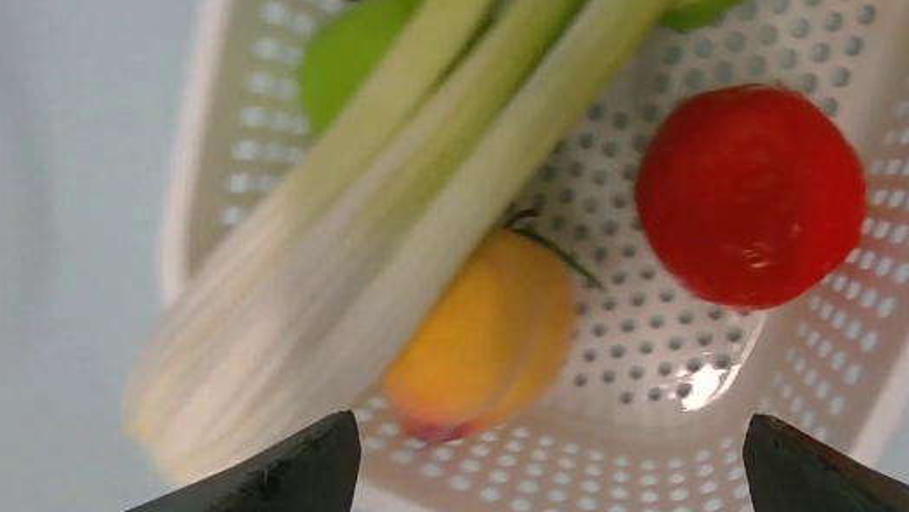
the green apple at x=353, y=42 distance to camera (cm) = 22.4
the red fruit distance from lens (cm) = 22.0
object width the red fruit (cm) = 7.0
